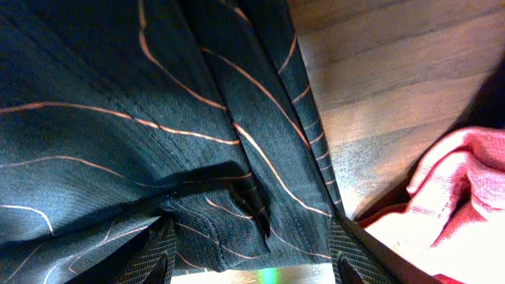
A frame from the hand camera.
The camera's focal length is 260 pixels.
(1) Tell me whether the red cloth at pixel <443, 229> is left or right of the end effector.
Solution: right
